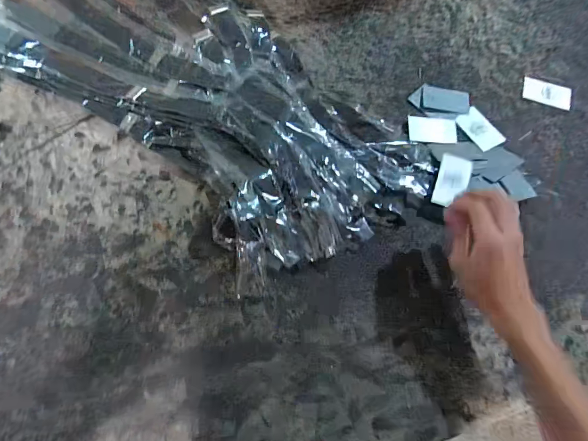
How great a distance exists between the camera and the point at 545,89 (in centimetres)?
55.1

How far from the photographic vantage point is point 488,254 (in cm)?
36.8

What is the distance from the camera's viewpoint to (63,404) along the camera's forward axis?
38.9 cm

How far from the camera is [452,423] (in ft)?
1.318

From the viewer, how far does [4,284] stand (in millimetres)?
433

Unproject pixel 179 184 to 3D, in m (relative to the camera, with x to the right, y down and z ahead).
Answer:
(-0.159, -0.050, 0.486)

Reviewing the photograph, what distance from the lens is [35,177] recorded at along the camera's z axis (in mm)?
481

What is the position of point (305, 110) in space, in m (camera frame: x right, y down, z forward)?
(0.015, -0.141, 0.457)

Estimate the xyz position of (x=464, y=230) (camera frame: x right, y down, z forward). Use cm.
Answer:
(18.4, 1.1, 38.3)

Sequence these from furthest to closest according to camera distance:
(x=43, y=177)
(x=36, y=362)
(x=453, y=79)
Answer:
(x=453, y=79) > (x=43, y=177) > (x=36, y=362)

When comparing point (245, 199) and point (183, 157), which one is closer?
point (245, 199)

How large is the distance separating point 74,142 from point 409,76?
1.662ft

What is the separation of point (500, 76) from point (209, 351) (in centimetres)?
58.5

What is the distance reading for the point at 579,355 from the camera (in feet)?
1.417

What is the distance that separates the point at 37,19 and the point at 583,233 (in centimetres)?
83.8

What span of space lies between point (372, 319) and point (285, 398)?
0.141 metres

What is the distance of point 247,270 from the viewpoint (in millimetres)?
432

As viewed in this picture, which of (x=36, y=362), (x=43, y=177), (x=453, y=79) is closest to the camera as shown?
(x=36, y=362)

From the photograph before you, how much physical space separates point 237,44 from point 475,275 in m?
0.431

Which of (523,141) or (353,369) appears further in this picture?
(523,141)

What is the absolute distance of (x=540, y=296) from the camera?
477 mm

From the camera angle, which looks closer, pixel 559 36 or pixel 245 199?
pixel 245 199

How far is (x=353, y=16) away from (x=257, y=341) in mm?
530
